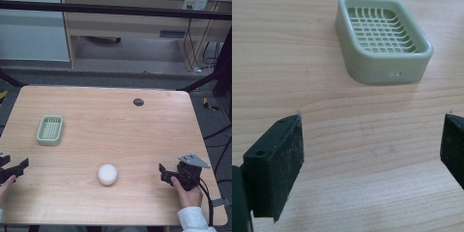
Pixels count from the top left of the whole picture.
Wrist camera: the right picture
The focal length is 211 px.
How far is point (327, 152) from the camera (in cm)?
16.5
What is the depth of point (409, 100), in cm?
20.9
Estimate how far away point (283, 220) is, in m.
0.132
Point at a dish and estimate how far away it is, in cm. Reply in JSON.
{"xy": [385, 40], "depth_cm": 24.2}
